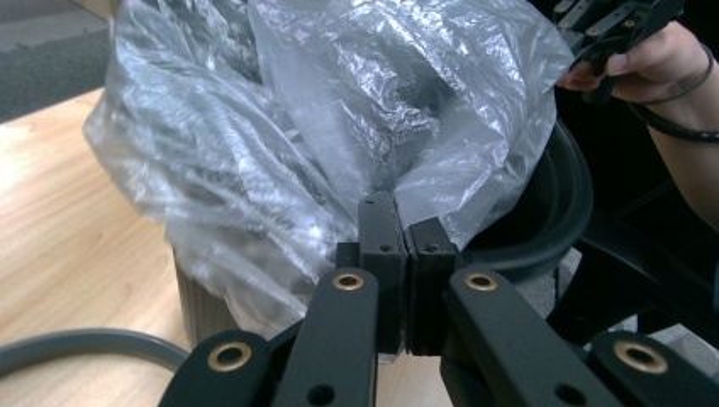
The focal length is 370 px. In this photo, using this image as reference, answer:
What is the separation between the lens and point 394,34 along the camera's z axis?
163mm

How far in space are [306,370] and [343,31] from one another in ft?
0.496

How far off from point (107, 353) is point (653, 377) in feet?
1.195

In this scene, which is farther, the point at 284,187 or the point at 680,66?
the point at 680,66

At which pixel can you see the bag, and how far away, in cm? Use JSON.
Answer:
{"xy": [339, 128], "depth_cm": 14.9}

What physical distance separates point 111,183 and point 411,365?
38.1 cm

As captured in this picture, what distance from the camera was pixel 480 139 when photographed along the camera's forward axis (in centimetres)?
14.6

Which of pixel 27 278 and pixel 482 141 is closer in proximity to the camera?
pixel 482 141

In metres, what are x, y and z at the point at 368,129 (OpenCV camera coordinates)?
(0.004, -0.030, 0.149)

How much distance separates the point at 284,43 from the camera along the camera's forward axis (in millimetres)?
165

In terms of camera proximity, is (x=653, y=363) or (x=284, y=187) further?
(x=284, y=187)

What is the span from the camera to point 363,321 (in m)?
0.061

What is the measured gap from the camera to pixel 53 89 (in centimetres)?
132.1

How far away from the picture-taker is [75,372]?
0.285 metres

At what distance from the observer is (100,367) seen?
0.960ft

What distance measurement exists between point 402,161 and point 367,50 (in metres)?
0.055

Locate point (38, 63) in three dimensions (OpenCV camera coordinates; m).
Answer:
(-1.214, -0.530, 1.381)

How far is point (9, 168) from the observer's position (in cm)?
37.7
